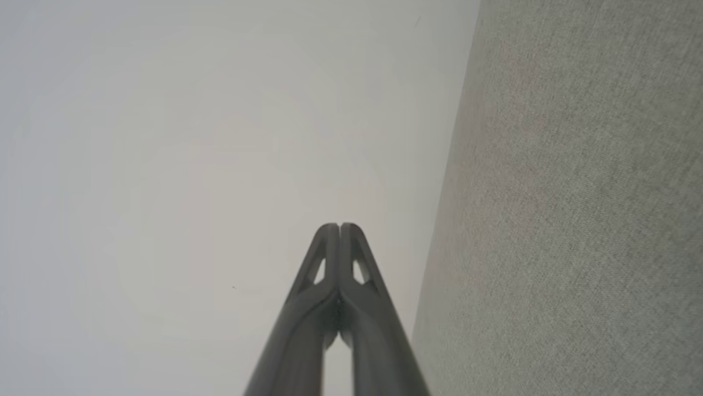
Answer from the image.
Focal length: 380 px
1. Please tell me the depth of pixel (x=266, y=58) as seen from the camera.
46.2 centimeters.
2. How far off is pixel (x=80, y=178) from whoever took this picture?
49.5 centimeters.
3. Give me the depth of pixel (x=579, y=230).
18.8 centimeters.
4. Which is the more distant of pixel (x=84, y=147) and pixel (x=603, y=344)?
Pixel (x=84, y=147).
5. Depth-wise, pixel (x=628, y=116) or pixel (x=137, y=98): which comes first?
Pixel (x=628, y=116).
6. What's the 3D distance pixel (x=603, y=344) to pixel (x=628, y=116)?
10.0 centimeters.
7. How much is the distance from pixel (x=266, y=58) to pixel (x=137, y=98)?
17.1 centimeters.
